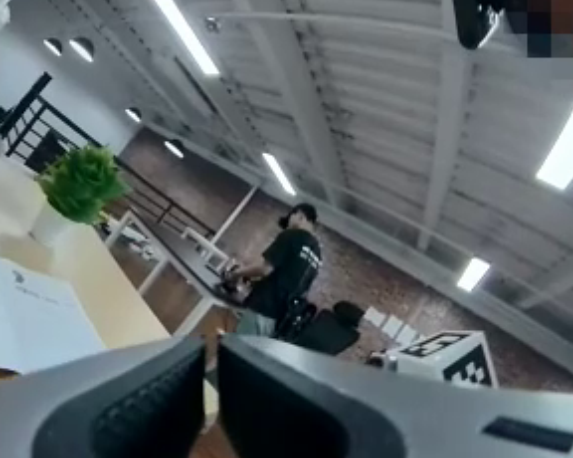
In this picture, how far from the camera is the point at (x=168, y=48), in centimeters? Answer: 393.0 centimeters
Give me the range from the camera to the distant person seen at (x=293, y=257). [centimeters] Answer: 184.7 centimeters
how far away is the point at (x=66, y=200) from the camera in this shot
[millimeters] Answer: 574 millimeters
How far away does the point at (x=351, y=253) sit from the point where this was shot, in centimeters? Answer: 491.1 centimeters
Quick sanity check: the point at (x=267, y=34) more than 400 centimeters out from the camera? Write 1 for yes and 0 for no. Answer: 0
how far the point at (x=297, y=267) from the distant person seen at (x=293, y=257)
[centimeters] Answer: 6.4 centimeters
